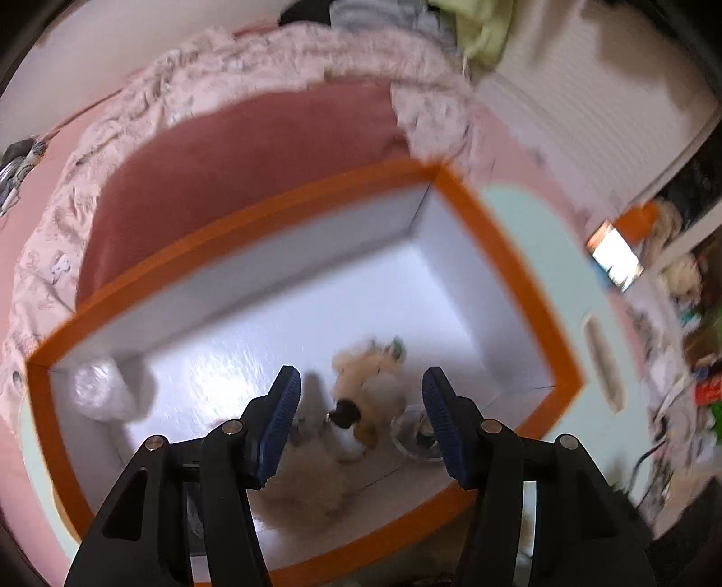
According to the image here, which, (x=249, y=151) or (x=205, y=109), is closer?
(x=249, y=151)

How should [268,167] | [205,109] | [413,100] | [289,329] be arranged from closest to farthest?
[289,329] → [268,167] → [205,109] → [413,100]

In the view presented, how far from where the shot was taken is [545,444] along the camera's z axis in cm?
6.5

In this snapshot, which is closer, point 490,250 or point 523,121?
point 490,250

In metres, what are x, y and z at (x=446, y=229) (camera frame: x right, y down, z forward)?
(0.047, -0.040, 0.142)

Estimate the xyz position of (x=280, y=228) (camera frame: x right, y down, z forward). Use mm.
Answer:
(-33, -31, 111)

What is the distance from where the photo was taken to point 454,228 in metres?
0.136

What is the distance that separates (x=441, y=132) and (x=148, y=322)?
0.571 meters

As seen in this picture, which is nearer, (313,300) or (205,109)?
(313,300)

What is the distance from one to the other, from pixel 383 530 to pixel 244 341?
0.115 metres

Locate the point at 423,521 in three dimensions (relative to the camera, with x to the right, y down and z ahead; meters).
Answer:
(0.021, 0.071, 0.068)

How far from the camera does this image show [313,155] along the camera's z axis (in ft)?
0.618

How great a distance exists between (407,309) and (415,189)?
67 mm

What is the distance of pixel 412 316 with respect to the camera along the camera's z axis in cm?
15.9

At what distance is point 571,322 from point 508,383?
0.102 meters

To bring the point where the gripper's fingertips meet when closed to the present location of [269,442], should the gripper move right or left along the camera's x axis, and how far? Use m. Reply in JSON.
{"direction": "left", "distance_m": 0.027}

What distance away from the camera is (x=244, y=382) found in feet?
0.439

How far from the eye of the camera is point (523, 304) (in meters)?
0.111

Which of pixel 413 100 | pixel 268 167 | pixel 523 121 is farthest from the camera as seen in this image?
pixel 523 121

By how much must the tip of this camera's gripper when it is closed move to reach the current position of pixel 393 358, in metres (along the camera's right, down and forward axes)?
(0.019, -0.005, 0.018)

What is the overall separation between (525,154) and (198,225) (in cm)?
73.7

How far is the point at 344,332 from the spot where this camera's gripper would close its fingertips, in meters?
0.028

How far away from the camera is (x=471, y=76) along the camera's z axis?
59.2 centimetres

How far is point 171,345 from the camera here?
13.3cm

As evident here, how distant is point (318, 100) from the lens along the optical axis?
21.1 centimetres

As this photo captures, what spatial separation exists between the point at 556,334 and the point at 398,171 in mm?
100

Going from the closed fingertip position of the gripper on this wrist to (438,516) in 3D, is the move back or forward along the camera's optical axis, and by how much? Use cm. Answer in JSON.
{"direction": "back", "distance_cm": 6.2}
